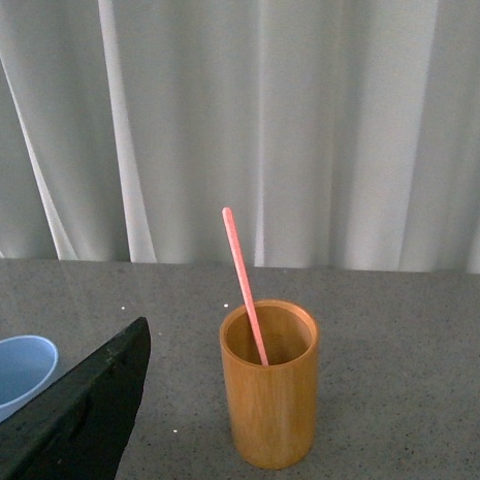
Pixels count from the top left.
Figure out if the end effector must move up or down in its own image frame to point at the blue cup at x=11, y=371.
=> Down, in the image.
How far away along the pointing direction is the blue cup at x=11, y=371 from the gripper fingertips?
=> I'd say 0.184 m.
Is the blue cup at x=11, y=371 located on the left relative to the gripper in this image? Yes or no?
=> yes
